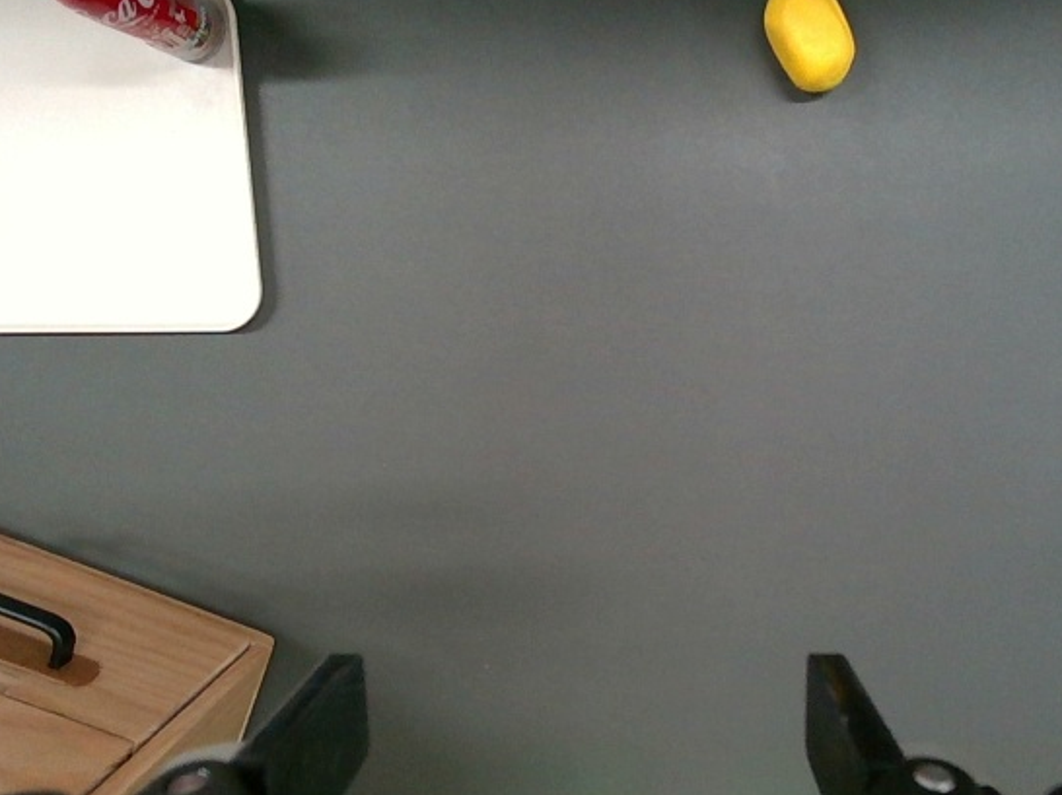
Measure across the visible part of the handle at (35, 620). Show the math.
True size: about 6.1 cm
Opposite edges: (11, 597), (71, 655)
Size in pixels = sqrt((71 - 11)^2 + (655 - 597)^2) = 83 px
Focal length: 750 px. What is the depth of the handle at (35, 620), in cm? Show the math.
Depth = focal length * true size / size in pixels = 750 * 6.1 / 83 = 55.1 cm
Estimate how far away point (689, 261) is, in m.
0.602
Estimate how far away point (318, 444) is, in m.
0.628
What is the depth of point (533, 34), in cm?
56.6
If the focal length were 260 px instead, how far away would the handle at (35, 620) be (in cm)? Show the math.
Depth = focal length * true size / size in pixels = 260 * 6.1 / 83 = 19.1 cm
